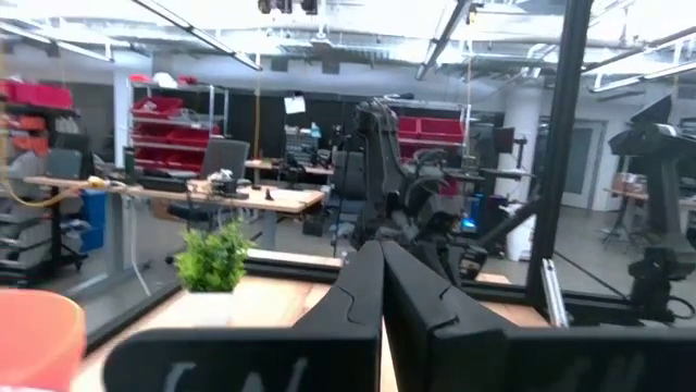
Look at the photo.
Q1. Can you tell how far the spot at pixel <239, 19> is from the camera? A rough figure will do.
A1. 4.6 m

Q2. For the spot at pixel <286, 75> and the spot at pixel <19, 176>, how much farther from the camera is the first? A rough figure will do.
A2. 2.6 m

Q3. Tell me if the spot at pixel <176, 105> is farther away than the spot at pixel <263, 192>. Yes or no?
A3. yes

Q4. How far is the spot at pixel <63, 50> from me, looking through this camera? A rough figure will do.
A4. 4.6 m

